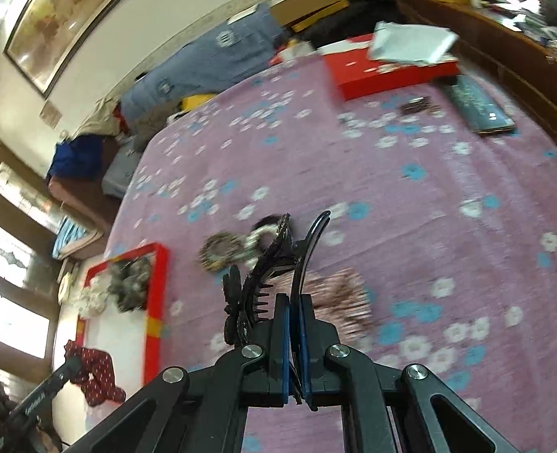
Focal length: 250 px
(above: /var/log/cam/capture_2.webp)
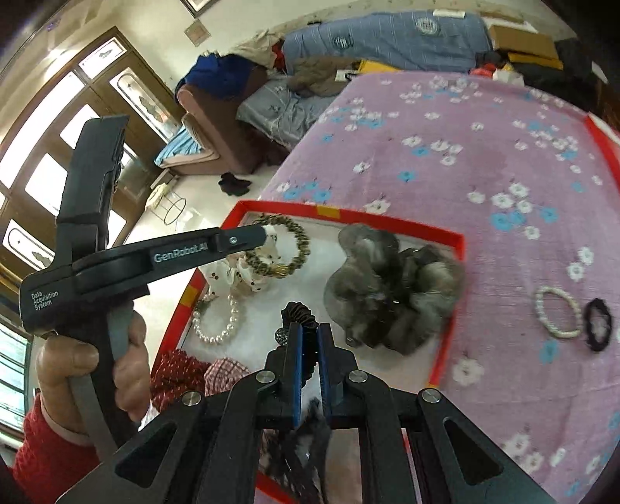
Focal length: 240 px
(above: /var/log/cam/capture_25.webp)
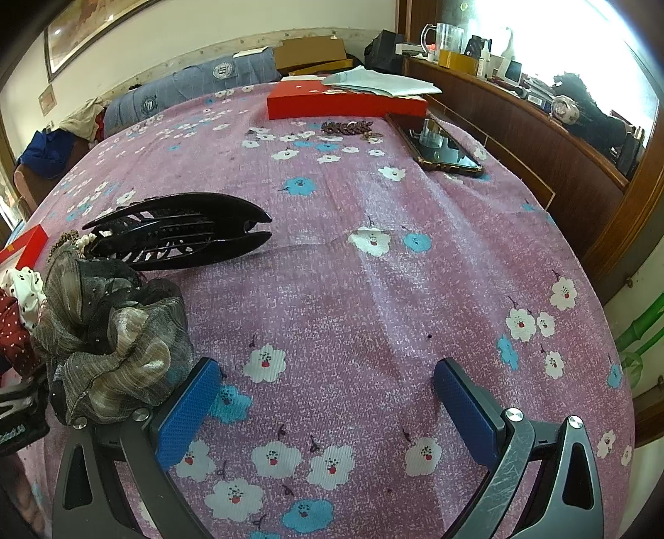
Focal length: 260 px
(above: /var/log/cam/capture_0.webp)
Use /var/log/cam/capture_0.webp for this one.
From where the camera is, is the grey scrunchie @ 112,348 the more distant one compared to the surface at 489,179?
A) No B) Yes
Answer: A) No
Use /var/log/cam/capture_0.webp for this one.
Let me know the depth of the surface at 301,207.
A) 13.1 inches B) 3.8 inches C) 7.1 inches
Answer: C) 7.1 inches
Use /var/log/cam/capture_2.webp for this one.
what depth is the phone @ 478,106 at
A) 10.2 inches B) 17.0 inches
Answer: A) 10.2 inches
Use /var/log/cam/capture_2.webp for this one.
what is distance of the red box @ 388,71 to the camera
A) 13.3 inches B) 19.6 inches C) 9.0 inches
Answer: A) 13.3 inches
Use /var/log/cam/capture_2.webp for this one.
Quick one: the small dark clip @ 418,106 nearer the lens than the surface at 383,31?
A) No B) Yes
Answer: B) Yes
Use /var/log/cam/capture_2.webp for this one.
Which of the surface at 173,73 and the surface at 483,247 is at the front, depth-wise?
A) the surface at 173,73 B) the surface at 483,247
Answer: B) the surface at 483,247
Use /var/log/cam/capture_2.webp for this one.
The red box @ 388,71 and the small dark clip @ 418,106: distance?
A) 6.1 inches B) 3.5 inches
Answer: B) 3.5 inches
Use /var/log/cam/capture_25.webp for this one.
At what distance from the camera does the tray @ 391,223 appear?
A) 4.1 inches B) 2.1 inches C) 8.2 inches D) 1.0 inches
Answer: C) 8.2 inches
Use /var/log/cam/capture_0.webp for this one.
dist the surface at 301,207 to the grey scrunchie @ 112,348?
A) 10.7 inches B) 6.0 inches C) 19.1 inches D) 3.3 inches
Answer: B) 6.0 inches
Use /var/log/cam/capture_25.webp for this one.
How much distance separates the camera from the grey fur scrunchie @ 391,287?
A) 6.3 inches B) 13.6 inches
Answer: A) 6.3 inches
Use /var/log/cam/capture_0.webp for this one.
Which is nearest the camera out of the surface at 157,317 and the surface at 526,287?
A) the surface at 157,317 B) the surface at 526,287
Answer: A) the surface at 157,317
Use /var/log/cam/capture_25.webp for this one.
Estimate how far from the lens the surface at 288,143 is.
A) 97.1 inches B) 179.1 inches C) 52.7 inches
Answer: C) 52.7 inches
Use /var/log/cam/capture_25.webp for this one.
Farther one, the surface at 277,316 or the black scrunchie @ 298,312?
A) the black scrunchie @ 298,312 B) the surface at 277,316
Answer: B) the surface at 277,316
